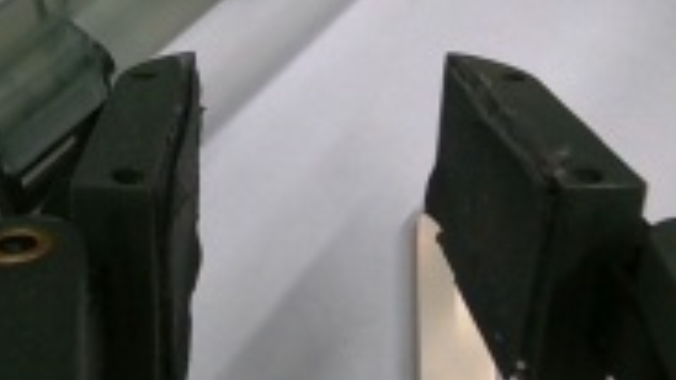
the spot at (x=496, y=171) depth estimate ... 8.6 centimetres
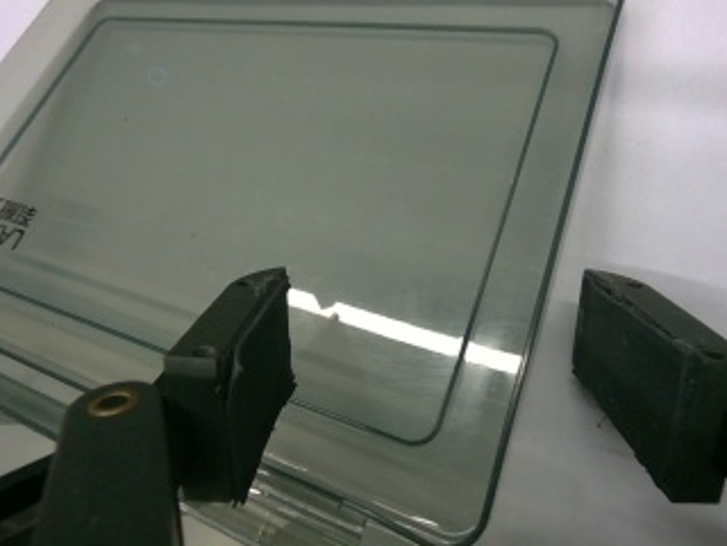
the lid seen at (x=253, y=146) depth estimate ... 15.4 centimetres
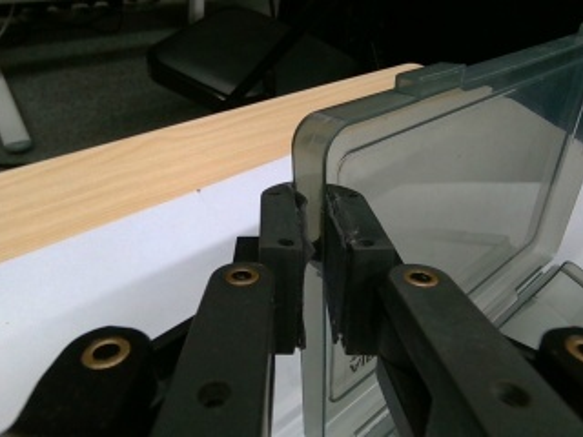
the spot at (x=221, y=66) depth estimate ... 82.9 centimetres
